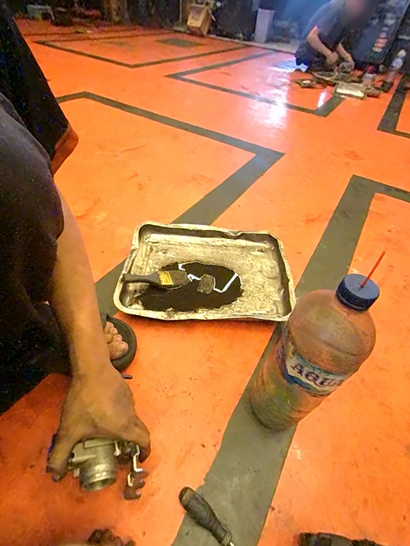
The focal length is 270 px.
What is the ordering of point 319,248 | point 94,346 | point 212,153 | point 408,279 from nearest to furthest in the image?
1. point 94,346
2. point 408,279
3. point 319,248
4. point 212,153

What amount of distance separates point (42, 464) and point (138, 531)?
0.545ft

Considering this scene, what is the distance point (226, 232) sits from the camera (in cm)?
73.4

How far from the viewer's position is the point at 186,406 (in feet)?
1.501

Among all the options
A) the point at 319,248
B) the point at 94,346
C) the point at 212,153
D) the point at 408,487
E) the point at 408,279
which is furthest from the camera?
the point at 212,153

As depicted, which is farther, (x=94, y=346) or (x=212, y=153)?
(x=212, y=153)

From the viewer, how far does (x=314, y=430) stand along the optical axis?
0.439 meters

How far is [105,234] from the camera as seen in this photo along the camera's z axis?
0.768 m

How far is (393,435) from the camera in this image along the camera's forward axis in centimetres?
45.0

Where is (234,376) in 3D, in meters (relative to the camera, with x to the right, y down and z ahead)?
(0.055, 0.192, 0.497)

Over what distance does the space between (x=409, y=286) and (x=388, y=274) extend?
2.18 inches

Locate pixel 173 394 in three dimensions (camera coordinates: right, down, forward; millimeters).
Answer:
(-55, 213, 470)

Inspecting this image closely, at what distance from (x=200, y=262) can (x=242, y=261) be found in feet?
0.361

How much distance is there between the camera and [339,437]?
17.33 inches

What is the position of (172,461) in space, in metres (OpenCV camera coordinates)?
(-0.049, 0.283, 0.403)

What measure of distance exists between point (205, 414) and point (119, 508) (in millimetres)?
168

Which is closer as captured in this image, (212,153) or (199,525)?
(199,525)

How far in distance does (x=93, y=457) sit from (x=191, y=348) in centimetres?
24.3

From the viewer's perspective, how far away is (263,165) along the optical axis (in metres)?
1.187

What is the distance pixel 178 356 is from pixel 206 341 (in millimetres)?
65

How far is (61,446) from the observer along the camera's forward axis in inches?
12.36

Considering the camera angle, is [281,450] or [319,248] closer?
[281,450]

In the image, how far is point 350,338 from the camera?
0.252 m
